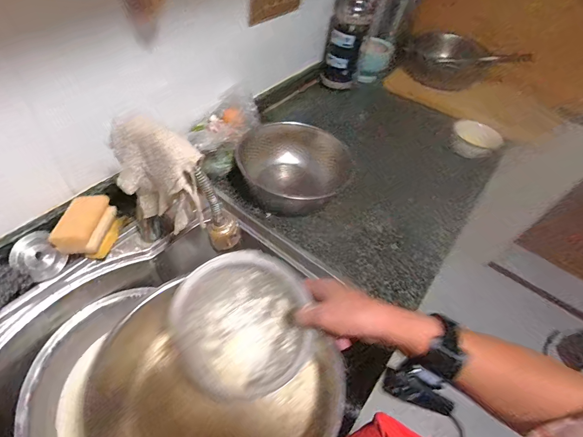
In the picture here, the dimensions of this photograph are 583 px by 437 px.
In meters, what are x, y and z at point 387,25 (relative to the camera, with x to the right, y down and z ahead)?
(0.283, -0.581, 1.047)

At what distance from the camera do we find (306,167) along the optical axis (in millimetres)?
779

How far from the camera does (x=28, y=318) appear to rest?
491 millimetres

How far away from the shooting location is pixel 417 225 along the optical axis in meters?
0.736

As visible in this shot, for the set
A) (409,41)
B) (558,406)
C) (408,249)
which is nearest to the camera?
(558,406)

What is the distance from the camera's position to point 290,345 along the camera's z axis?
422 millimetres

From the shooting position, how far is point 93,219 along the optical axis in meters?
0.534

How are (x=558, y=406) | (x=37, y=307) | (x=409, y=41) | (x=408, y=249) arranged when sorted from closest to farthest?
1. (x=558, y=406)
2. (x=37, y=307)
3. (x=408, y=249)
4. (x=409, y=41)

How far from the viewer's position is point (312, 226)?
693 mm

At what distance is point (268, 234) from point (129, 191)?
0.287 m

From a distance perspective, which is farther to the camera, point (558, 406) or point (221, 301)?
point (221, 301)

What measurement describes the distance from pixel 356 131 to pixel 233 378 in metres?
0.910

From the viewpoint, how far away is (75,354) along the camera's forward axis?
540 mm

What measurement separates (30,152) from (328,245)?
54.7 centimetres

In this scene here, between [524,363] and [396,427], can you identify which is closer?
[524,363]

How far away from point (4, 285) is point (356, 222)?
2.071ft

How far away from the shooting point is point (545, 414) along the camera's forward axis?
1.109 feet

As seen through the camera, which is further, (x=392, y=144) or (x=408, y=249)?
(x=392, y=144)

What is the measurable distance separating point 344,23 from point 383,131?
0.333m

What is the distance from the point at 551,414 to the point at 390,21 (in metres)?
1.044

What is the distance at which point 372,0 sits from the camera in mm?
934

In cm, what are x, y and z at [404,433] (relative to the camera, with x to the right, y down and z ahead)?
(12.5, 24.2, 39.2)

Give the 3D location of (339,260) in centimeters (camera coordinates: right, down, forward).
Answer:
(8.7, 7.9, 64.8)
